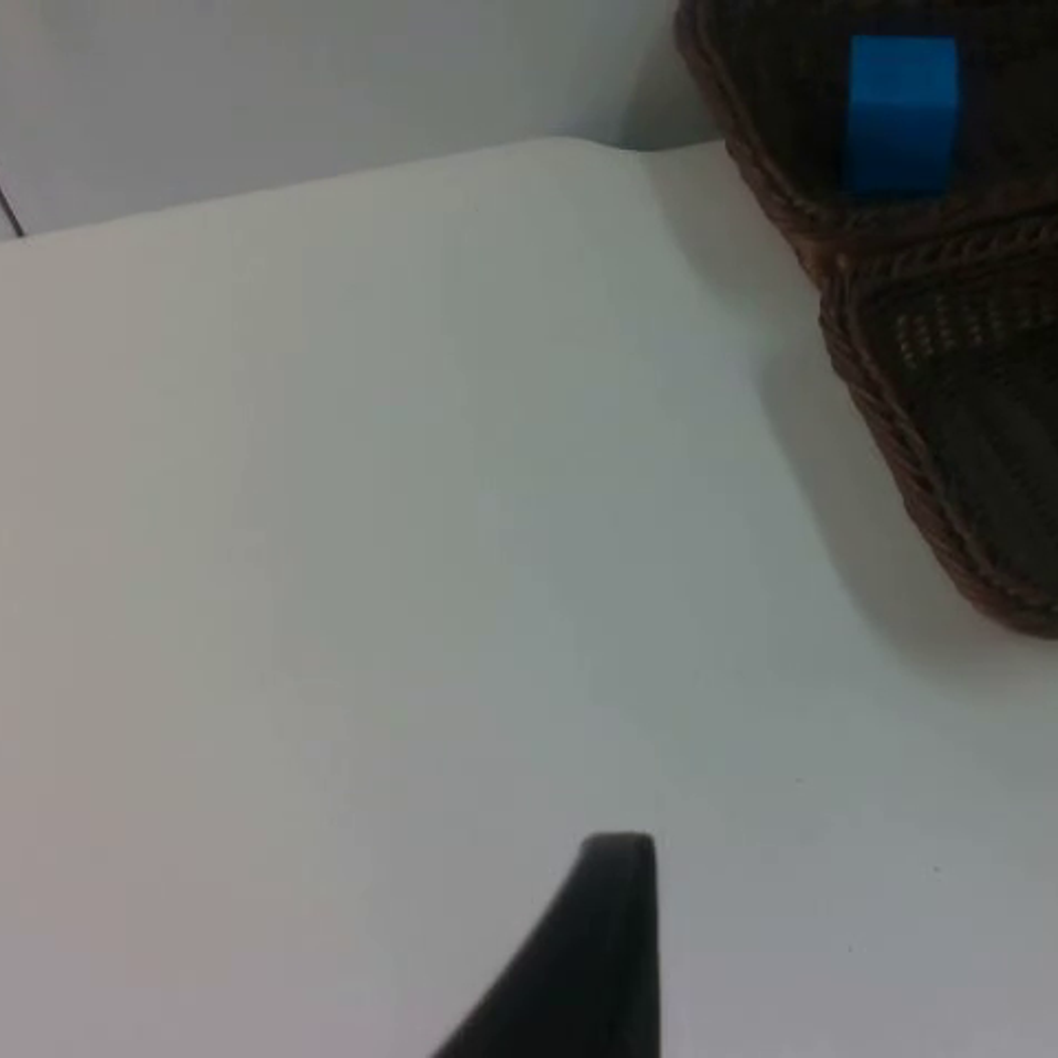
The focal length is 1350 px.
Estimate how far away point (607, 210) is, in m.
0.68
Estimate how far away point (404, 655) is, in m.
0.53
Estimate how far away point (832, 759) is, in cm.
50.2
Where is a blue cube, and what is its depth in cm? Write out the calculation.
Pixel: (902, 111)
Opposite edges: (845, 117), (959, 117)
Apparent span = 959 - 845 = 114 px
Real span ≈ 5.1 cm
Depth = focal length × real span / apparent span = 1350 × 5.1 / 114 = 60.4 cm
